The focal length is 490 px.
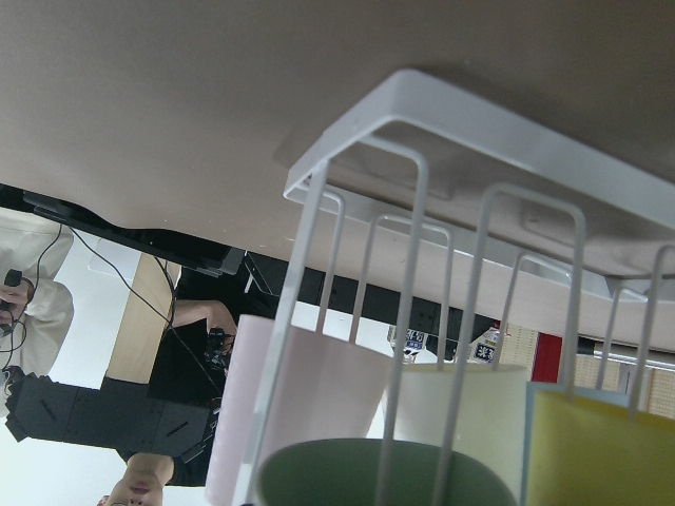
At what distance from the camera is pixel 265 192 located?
0.309 meters

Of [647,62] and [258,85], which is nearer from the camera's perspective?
[647,62]

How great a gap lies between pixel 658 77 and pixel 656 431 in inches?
3.81

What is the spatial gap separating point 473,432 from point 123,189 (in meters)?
0.331

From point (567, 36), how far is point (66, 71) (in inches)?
7.02

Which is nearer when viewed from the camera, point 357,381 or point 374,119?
point 374,119

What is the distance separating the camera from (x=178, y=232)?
0.631m

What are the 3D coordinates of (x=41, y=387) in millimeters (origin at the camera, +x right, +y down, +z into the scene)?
(-638, 283, 1052)

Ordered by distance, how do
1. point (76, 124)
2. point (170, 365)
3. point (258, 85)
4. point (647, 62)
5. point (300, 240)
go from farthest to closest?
1. point (170, 365)
2. point (76, 124)
3. point (300, 240)
4. point (258, 85)
5. point (647, 62)

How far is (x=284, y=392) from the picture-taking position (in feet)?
0.672

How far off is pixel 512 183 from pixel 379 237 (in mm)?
168

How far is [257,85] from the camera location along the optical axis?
0.545ft

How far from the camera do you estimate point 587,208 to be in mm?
204

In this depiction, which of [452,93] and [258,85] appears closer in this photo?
[452,93]

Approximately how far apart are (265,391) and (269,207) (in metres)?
0.177

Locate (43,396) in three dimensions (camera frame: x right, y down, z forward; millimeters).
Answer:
(-633, 303, 1051)

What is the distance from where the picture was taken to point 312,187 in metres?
0.194

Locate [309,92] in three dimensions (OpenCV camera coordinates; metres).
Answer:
(-0.009, -0.054, 0.162)

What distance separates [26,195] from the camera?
1.842 feet

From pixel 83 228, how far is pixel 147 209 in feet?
0.515

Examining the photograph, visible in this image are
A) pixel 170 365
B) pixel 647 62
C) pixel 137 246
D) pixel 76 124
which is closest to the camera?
pixel 647 62

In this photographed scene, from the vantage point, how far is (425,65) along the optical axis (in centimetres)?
13.1

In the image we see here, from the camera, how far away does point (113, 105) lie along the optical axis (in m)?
0.217
